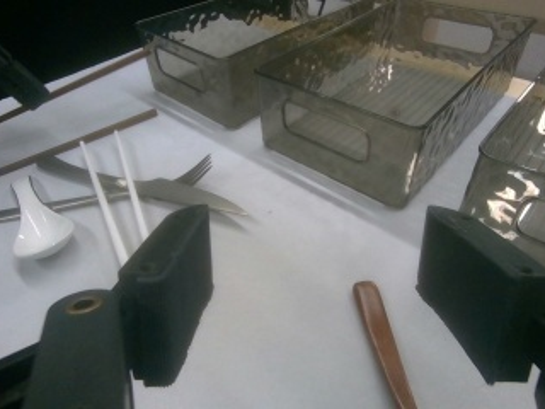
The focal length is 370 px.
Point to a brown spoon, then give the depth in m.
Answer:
(382, 336), 0.211 m

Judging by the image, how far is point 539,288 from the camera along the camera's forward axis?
6.5cm

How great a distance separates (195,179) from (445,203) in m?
0.209

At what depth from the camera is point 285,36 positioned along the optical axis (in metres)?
0.378

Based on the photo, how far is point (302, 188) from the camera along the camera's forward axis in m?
0.316

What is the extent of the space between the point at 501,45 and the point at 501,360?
43.5 centimetres

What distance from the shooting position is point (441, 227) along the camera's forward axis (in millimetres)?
88

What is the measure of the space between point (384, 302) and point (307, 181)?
128 millimetres

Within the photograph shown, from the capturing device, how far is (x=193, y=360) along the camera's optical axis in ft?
0.707

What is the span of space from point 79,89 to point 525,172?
49.4 centimetres

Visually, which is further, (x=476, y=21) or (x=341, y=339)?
(x=476, y=21)

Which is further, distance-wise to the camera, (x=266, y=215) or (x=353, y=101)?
(x=353, y=101)

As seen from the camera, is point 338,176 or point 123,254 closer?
point 123,254

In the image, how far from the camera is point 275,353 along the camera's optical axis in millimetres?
215

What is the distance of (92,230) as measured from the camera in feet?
0.976

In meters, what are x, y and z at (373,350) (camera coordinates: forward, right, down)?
(0.211, 0.059, 0.084)

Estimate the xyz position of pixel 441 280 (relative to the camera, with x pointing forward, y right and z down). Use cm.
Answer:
(8.9, 4.1, 1.9)

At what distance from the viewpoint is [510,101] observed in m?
0.394
